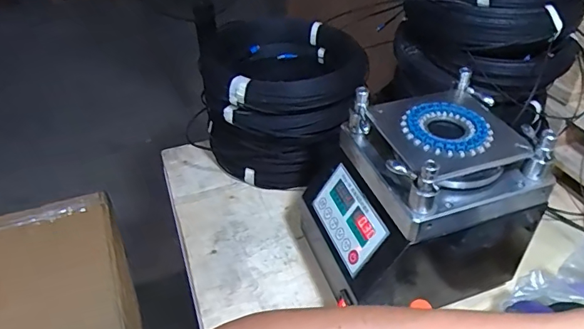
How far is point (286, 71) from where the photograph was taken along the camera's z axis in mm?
1054

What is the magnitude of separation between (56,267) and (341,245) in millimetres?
748

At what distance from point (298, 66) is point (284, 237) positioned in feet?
1.37

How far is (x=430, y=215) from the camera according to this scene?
1.788 ft

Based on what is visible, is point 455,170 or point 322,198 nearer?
point 455,170

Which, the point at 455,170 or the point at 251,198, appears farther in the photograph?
the point at 251,198

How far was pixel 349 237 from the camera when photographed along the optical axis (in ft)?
2.15

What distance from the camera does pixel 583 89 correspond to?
3.129 feet

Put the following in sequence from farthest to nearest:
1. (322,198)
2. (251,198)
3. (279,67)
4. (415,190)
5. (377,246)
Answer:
(279,67) > (251,198) > (322,198) > (377,246) > (415,190)

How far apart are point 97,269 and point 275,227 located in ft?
1.60

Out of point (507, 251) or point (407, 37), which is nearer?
point (507, 251)

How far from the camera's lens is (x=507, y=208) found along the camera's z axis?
58.8 centimetres

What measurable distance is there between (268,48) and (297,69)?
0.259 ft

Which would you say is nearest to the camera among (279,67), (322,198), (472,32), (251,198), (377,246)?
(377,246)

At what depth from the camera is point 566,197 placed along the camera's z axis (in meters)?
0.91

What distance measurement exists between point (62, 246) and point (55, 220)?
0.06 m

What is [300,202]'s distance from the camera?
2.977 ft

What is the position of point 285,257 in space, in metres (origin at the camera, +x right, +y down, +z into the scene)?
(-0.010, 0.161, 0.801)

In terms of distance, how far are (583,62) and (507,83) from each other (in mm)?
242

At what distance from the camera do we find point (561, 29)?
79.3 cm

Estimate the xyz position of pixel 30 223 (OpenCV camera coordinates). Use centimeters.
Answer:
(-58.6, 13.2, 105.2)

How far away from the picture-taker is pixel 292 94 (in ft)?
2.54

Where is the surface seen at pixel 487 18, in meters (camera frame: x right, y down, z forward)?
(0.341, -0.254, 0.783)
